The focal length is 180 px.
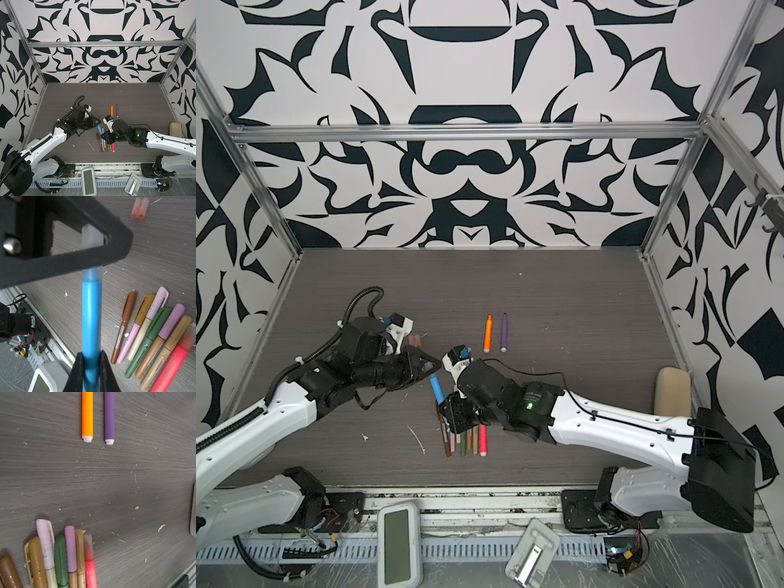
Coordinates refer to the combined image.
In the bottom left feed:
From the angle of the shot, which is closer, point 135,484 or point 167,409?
point 135,484

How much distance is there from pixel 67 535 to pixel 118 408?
225 millimetres

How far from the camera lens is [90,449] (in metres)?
0.284

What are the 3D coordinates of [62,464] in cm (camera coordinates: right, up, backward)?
(-4.5, 3.1, -25.4)

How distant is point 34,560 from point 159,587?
332 millimetres

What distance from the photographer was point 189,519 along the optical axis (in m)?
0.539

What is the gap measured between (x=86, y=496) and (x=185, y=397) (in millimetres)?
471

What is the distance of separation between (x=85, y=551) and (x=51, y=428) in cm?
16.2

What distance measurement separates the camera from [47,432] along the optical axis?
9.52 inches

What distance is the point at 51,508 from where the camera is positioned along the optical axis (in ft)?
0.793

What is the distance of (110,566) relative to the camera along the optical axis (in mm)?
306

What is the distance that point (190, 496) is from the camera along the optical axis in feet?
1.805

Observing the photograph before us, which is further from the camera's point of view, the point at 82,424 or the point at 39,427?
the point at 82,424

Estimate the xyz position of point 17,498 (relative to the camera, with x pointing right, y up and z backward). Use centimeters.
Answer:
(-8.7, -1.0, -21.6)

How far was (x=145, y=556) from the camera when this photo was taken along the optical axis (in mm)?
375

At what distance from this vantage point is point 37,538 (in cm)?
21.7

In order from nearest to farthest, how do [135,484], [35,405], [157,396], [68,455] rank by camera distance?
[35,405] < [68,455] < [135,484] < [157,396]
